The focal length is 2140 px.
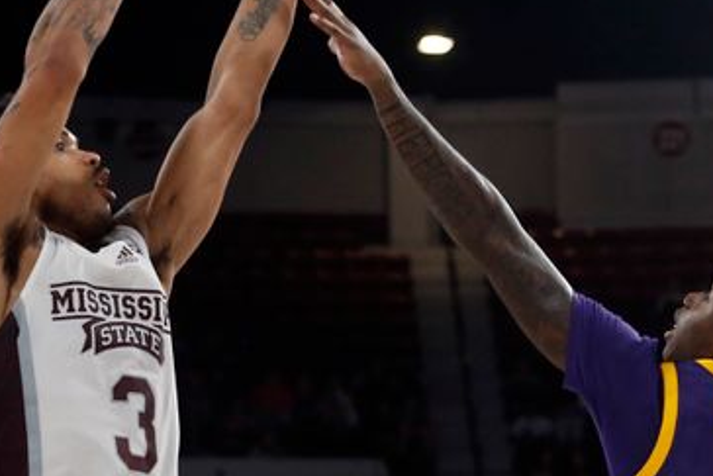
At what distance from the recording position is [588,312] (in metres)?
4.81

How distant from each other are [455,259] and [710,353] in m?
21.8

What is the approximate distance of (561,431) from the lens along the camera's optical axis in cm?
2334

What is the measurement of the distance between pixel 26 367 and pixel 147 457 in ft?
1.10

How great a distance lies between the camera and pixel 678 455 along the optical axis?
4.64m

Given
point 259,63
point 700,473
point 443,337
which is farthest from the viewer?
point 443,337

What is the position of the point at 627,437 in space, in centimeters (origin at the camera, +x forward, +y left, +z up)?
(467, -59, -44)

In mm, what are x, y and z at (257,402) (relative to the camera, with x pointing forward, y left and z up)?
(23938, 1105, -1839)

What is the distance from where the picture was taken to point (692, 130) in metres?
26.2

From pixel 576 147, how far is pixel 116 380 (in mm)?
21993

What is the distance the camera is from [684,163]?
26.2 meters

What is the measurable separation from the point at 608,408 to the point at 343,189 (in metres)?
22.5

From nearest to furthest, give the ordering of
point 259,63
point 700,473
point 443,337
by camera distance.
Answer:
1. point 700,473
2. point 259,63
3. point 443,337

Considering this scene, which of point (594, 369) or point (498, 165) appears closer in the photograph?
point (594, 369)

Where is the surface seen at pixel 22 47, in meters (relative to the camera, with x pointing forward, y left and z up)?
(24.36, 3.79, 2.16)

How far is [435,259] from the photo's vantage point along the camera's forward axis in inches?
1054

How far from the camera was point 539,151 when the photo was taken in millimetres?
26952

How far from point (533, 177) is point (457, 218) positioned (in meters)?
22.0

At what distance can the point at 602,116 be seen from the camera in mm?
26487

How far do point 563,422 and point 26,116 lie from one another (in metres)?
19.4

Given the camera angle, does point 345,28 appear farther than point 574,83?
No

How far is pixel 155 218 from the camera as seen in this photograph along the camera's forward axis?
533 centimetres

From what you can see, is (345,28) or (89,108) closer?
(345,28)
